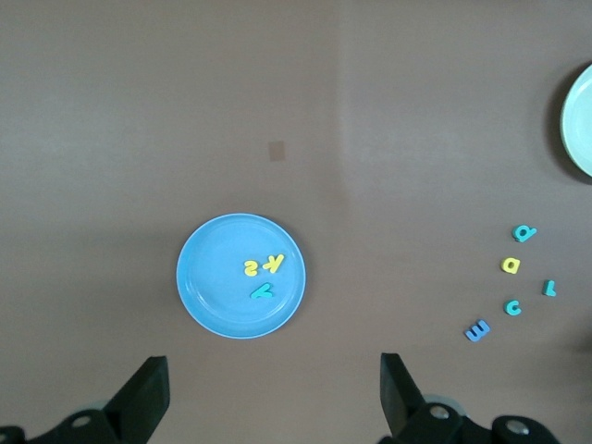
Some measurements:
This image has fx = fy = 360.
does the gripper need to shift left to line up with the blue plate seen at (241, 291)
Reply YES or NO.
YES.

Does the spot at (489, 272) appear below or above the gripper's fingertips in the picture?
Above.

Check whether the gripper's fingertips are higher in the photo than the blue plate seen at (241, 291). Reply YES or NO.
NO.

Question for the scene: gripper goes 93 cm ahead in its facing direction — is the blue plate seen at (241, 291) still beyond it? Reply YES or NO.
NO.

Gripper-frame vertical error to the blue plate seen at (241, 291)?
Down: 7.8 cm.

